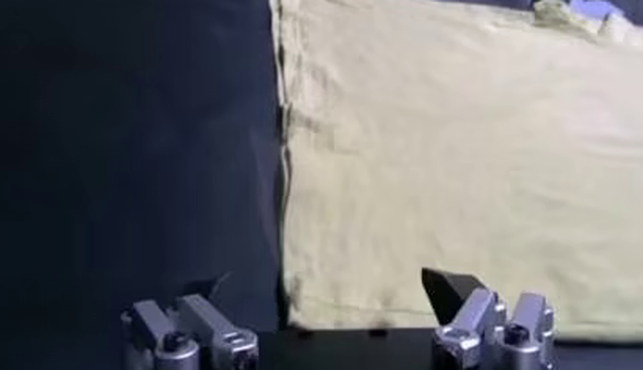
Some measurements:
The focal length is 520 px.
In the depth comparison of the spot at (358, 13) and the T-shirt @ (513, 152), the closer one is the T-shirt @ (513, 152).
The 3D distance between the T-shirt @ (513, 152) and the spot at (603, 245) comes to 0.094 m.
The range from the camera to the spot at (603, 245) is 0.321 m.
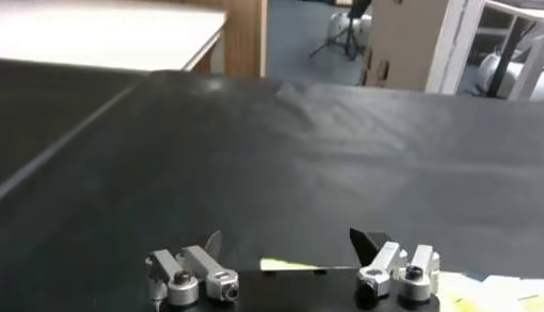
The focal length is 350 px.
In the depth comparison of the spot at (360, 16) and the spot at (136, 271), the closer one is the spot at (136, 271).
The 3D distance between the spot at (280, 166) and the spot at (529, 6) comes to 1.374 m.
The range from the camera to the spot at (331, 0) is 5.620 m.
